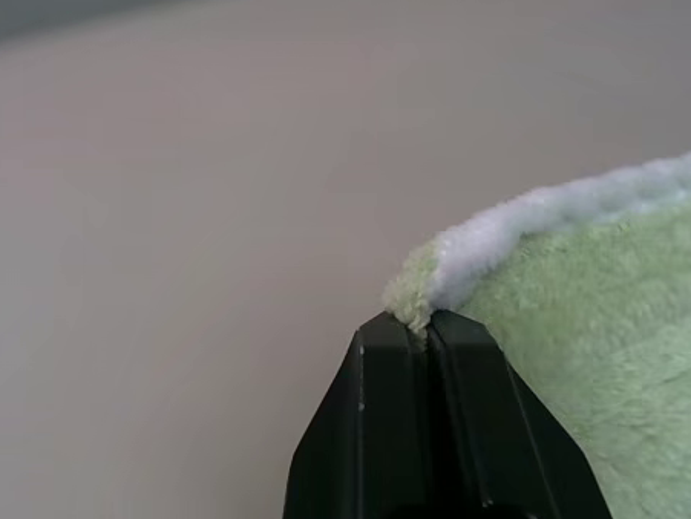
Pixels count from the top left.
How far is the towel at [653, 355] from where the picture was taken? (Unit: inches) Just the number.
3.9
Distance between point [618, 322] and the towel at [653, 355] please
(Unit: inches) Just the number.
0.4
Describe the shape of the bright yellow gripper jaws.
The jaws are black, not yellow; they taper towards the tips.
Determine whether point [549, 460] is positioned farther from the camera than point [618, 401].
no
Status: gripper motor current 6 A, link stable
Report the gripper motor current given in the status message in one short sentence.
The gripper motor current is 6 A.
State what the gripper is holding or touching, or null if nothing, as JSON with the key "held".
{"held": "corner of a green cloth"}
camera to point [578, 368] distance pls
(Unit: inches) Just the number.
3.8
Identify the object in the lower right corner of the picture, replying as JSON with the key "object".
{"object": "fuzzy green cloth with white edging"}
